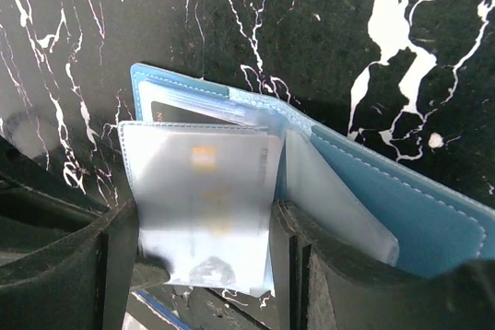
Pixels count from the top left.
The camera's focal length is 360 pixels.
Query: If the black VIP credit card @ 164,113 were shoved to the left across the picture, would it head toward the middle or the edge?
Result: the edge
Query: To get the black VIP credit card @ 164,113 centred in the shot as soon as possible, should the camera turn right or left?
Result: left
